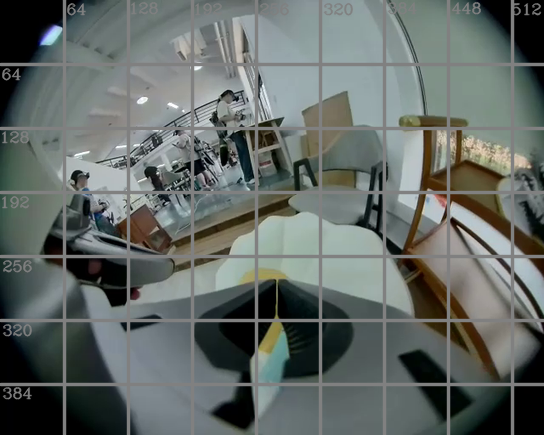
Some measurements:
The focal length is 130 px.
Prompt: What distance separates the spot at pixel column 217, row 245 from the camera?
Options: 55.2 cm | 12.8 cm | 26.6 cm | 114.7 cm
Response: 114.7 cm

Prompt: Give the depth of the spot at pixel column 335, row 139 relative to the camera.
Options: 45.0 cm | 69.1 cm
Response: 69.1 cm

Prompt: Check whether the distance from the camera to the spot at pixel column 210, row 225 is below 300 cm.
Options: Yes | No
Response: Yes

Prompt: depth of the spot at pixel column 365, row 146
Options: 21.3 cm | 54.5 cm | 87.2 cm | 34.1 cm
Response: 54.5 cm

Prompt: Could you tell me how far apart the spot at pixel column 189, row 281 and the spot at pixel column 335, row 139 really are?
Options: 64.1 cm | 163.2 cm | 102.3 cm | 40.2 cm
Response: 163.2 cm

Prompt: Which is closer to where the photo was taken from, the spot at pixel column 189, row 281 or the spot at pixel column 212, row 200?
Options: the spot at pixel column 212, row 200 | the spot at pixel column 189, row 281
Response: the spot at pixel column 189, row 281

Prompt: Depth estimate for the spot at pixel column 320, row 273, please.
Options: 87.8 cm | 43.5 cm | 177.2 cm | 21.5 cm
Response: 43.5 cm

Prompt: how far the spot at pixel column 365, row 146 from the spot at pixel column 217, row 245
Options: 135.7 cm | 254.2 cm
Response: 135.7 cm

